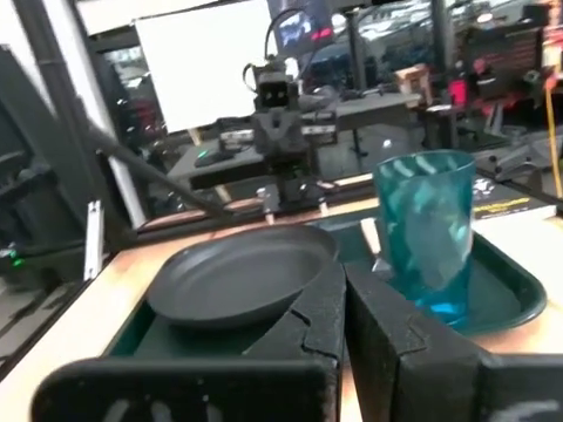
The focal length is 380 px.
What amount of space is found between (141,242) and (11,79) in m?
2.707

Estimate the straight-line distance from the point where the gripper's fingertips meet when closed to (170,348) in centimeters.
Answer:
37.3

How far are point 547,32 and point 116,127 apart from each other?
10.725 ft

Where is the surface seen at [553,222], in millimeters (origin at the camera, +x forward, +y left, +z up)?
(502, -377, -16)

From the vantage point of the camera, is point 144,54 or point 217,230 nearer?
point 217,230

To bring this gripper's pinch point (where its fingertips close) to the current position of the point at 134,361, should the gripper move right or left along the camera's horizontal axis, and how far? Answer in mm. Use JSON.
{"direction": "left", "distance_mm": 32}

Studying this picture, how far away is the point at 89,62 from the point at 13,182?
3.078 metres

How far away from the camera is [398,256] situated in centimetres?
35.3

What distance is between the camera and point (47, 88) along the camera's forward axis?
67.2 cm

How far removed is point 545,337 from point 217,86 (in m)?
2.805

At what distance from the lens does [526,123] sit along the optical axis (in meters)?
2.833

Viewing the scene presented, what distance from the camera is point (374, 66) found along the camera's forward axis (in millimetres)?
3301

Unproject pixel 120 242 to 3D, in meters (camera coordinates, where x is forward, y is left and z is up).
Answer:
(0.780, 0.317, -0.062)

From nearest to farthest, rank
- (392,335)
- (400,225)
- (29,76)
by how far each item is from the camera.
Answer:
1. (392,335)
2. (400,225)
3. (29,76)

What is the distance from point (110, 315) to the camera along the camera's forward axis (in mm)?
537

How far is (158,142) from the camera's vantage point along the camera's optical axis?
11.294 feet

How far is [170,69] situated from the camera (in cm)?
284.5

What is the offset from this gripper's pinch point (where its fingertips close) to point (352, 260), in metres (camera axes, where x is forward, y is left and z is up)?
(0.419, -0.081, -0.050)

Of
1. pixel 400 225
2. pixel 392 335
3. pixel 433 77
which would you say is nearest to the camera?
pixel 392 335

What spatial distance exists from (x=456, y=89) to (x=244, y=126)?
6.942ft

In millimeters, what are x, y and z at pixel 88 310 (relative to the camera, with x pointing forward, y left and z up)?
(566, 276, -142)

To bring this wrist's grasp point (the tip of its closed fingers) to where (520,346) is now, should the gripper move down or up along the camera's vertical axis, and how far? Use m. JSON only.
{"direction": "down", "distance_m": 0.100}

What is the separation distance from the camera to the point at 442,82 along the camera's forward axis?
2.655 meters

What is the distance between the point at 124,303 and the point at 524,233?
22.16 inches

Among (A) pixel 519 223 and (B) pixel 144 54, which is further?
(B) pixel 144 54

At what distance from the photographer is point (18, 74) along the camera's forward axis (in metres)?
2.831
